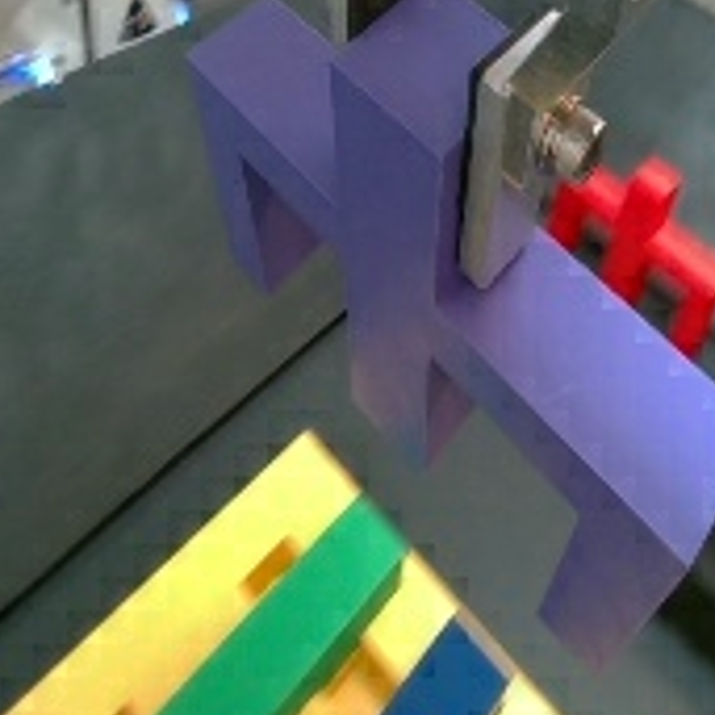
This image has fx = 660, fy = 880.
[INFO] the yellow board located at <160, 675> depth estimate (m): 0.34
[INFO] depth to the point at <2, 424> (m): 0.41
[INFO] sensor-to-point at <654, 378> distance (m): 0.13
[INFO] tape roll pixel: Not found.
